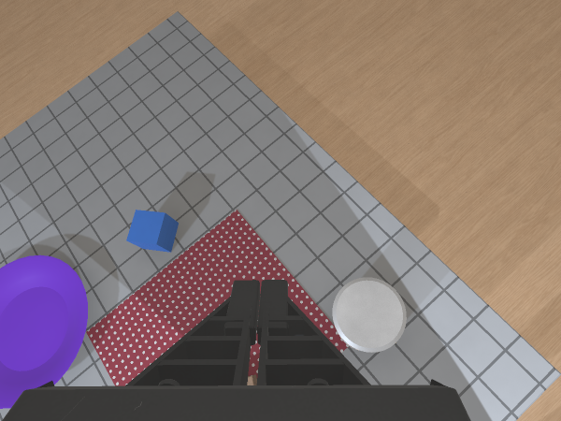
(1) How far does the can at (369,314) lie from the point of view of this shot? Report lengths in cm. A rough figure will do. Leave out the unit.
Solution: 37
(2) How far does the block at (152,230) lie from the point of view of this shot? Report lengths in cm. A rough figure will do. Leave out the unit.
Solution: 52
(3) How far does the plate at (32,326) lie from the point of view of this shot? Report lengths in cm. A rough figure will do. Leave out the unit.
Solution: 54
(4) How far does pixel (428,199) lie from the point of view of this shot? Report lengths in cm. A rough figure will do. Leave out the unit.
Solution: 136
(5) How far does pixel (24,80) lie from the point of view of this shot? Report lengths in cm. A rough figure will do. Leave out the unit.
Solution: 192
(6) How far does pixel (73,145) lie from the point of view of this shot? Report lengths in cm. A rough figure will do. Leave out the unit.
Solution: 65
